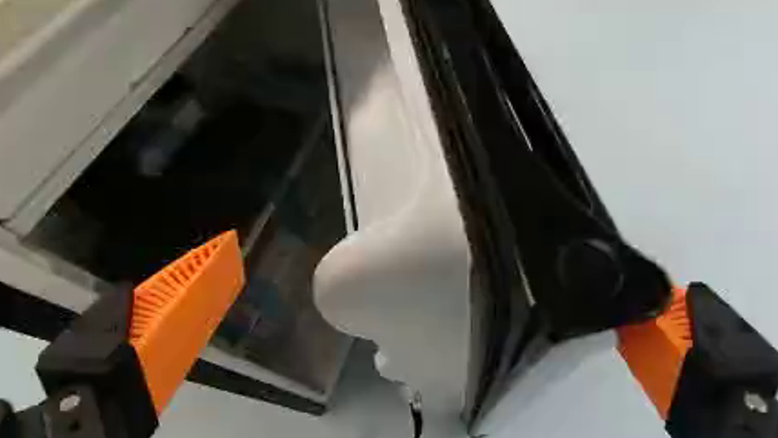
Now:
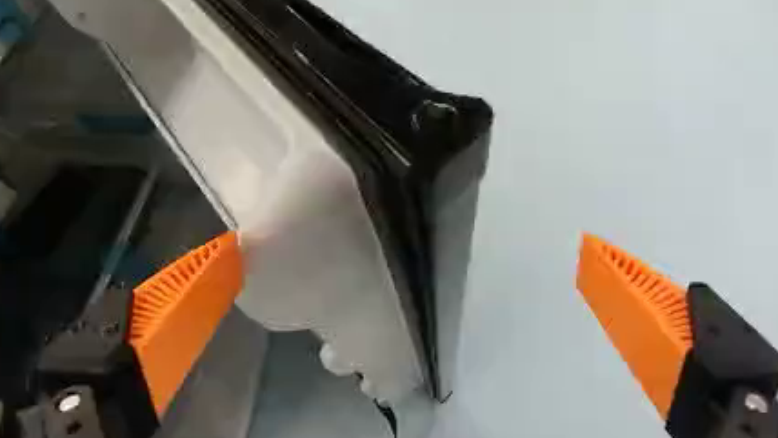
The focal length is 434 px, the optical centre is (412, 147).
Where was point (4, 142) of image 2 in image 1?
[200, 66]
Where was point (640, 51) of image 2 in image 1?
out of view
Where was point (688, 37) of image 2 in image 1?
out of view
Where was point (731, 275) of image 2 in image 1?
out of view
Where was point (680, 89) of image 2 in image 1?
out of view
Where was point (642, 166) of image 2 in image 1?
out of view
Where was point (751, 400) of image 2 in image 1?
on the gripper
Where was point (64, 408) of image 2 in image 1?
on the gripper
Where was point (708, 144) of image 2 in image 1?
out of view
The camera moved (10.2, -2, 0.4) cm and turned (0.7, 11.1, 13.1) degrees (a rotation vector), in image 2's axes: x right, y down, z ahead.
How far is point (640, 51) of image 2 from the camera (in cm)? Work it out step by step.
Same point in image 1: out of view, so can't triangulate
Estimated depth ≈ 126.9 cm
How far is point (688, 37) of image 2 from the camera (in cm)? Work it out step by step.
Same point in image 1: out of view, so can't triangulate
Estimated depth ≈ 129.3 cm
